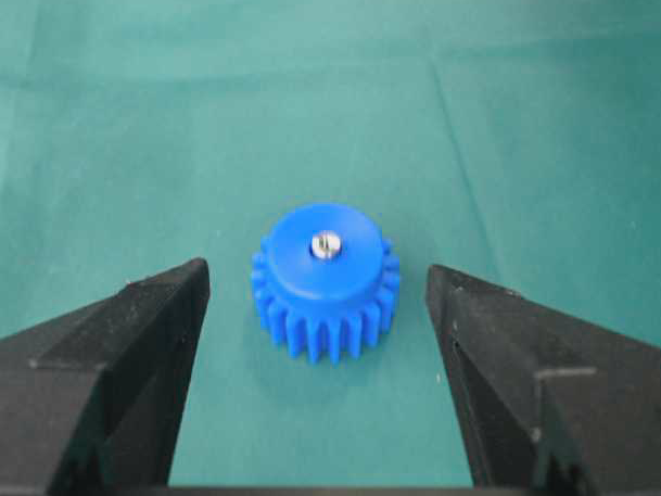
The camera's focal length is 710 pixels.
depth of the point at (218, 106) (cm):
39.8
range offset the point at (519, 4) behind the point at (622, 278) (cm):
11.4
distance from the point at (519, 4) to the point at (428, 439) (cm):
29.2
